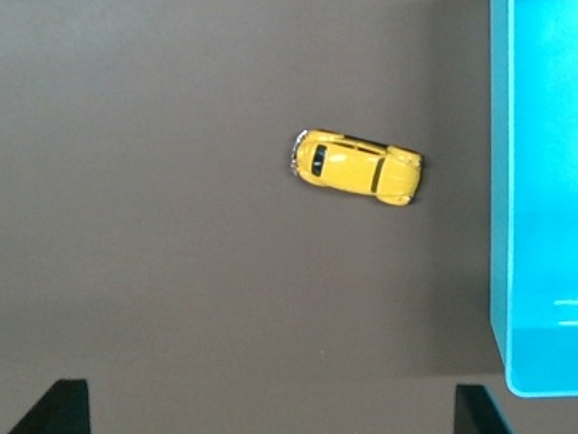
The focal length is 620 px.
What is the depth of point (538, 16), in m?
0.511
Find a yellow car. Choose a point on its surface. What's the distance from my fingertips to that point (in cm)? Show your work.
Where the fingertips would meet: at (277, 396), depth ≈ 16.4 cm
Yellow car: at (334, 159), depth ≈ 50.7 cm
Ahead = object depth − fingertip depth = 50.7 − 16.4 = 34.3 cm
Right of the fingertips ≈ 2.4 cm
Down from the fingertips ≈ -6.8 cm
Total distance = √(ahead² + right² + down²) = √(34.3² + 2.4² + (-6.8)²) = 35.0 cm
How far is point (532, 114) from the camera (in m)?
0.524
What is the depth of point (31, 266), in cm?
56.8
